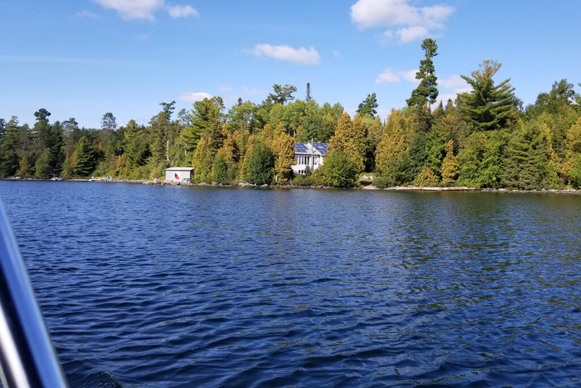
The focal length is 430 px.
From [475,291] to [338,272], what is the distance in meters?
4.60

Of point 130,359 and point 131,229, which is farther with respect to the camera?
point 131,229

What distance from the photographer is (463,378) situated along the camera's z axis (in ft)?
26.7

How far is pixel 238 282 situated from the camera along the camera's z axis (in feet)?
46.6

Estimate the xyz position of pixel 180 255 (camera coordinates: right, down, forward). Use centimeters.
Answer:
(-469, 262, 1842)

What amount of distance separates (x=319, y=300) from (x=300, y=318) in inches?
63.1

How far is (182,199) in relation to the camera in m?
54.0

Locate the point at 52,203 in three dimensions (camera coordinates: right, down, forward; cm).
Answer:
(-2565, 98, 4650)

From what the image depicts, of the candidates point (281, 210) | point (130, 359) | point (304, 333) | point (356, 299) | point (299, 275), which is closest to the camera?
point (130, 359)

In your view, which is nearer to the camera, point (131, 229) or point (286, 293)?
point (286, 293)

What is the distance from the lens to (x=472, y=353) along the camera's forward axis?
9.21 metres

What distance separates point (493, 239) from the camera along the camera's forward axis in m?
24.5

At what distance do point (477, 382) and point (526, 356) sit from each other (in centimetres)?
185

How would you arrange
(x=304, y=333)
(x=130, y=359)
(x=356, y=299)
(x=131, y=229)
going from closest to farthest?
(x=130, y=359), (x=304, y=333), (x=356, y=299), (x=131, y=229)

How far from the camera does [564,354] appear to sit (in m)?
9.19

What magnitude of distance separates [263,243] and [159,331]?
1172 cm

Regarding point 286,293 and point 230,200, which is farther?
point 230,200

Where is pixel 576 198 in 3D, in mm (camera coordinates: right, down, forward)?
(39504, 628, 59656)

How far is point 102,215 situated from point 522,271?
1159 inches

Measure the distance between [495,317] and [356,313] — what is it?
12.0 ft

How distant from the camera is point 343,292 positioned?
13.3 metres

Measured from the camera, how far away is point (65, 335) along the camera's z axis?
31.6ft

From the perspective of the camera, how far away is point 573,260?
18891mm
